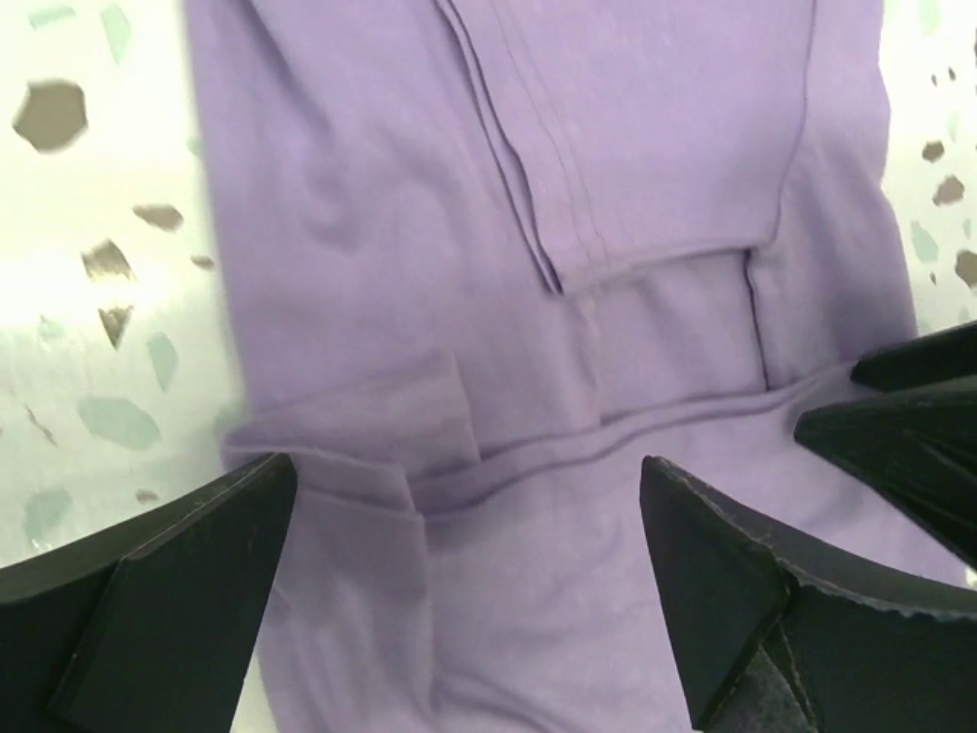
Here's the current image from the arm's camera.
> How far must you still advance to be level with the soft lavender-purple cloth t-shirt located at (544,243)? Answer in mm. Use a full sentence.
Counting only the direction the gripper points, the soft lavender-purple cloth t-shirt located at (544,243) is ahead of the jaw tips by 79 millimetres.
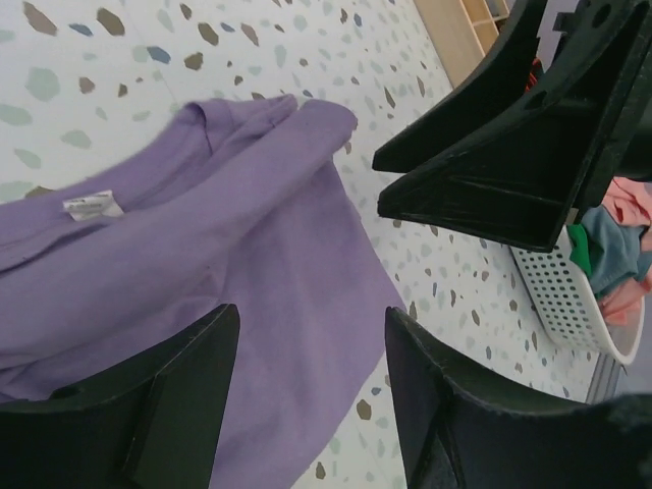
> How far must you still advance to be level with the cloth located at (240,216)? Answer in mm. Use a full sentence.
Counting only the direction the gripper points, the cloth located at (240,216) is ahead of the jaw tips by 78 millimetres.
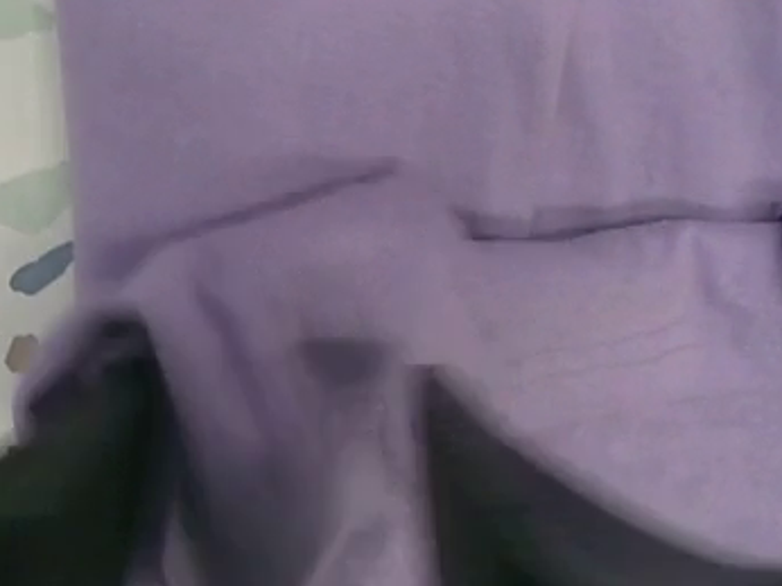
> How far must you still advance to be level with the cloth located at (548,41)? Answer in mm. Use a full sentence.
Counting only the direction the gripper points, the cloth located at (548,41) is ahead of the jaw tips by 80 millimetres.
